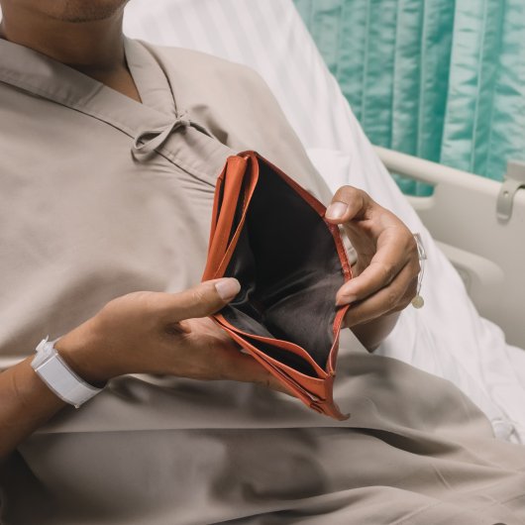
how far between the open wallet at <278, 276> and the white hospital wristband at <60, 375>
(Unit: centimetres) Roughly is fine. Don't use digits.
nineteen centimetres
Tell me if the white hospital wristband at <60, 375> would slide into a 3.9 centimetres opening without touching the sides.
yes
